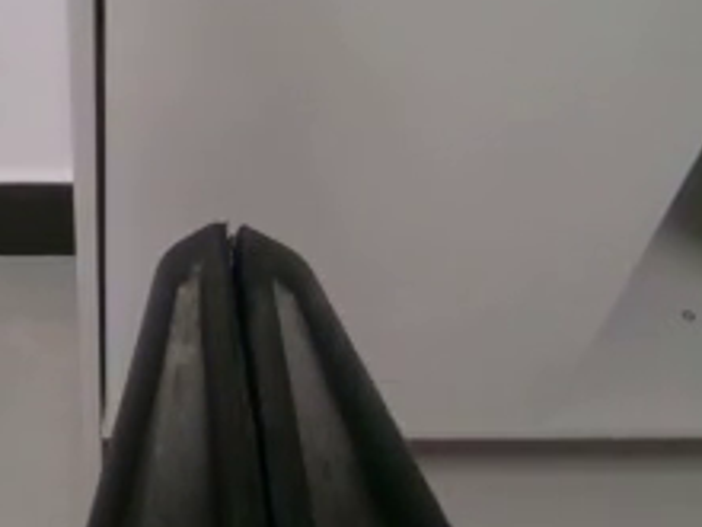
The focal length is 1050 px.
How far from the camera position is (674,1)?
0.420 m

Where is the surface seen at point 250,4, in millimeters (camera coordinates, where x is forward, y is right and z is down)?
(384, -39, -95)

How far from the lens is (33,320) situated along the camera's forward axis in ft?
2.514

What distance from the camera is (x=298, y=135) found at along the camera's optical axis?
1.418ft

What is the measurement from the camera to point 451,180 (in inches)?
18.36

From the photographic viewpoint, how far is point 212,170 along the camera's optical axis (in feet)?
1.434

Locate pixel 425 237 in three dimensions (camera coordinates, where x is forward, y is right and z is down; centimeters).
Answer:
(49.0, 3.1, -1.2)

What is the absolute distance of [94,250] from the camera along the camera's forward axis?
0.458m

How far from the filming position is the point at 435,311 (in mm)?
530

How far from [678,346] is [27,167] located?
0.466 m

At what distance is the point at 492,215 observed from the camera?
488 mm

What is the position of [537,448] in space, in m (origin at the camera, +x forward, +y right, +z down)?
(0.771, 0.127, 0.132)

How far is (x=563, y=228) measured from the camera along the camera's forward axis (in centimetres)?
50.3
